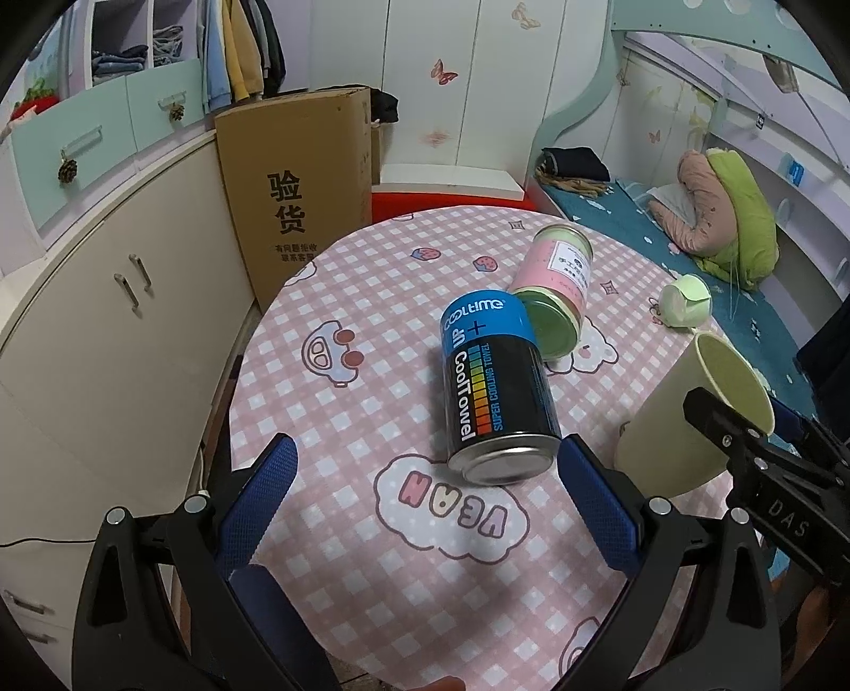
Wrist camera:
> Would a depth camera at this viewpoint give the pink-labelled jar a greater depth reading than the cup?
Yes.
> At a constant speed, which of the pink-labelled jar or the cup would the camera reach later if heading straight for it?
The pink-labelled jar.
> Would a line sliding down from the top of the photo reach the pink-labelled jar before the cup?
Yes.
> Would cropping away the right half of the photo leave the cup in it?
No.
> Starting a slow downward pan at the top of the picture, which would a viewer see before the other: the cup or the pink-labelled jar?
The pink-labelled jar.
